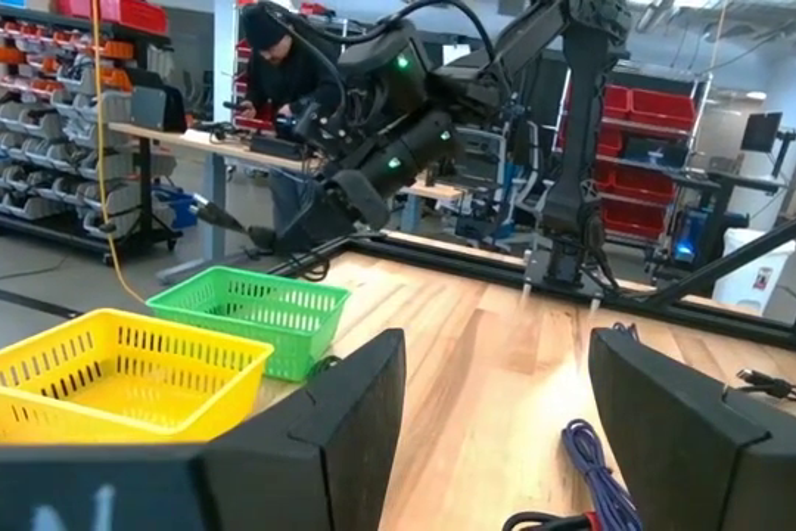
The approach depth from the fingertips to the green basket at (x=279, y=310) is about 36.3 cm.
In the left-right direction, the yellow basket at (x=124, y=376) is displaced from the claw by 28.1 cm left.
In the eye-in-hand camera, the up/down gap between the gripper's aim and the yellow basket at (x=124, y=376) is 15.6 cm down.
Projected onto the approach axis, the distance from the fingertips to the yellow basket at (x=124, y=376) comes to 23.2 cm.
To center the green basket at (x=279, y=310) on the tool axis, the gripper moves 20.1 cm left and 15.7 cm down.
